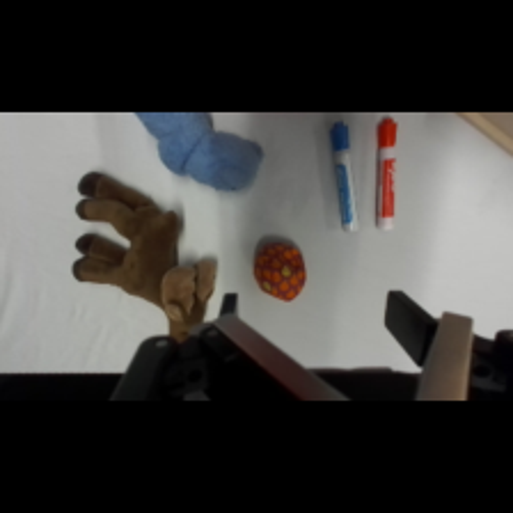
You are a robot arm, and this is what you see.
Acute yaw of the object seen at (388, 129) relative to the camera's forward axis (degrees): 10
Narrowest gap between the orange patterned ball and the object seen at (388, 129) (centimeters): 9.7
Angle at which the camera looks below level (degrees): 72
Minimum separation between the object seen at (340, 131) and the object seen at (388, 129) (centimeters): 2.5
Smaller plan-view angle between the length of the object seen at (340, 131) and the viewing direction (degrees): 15
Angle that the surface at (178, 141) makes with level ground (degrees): 10
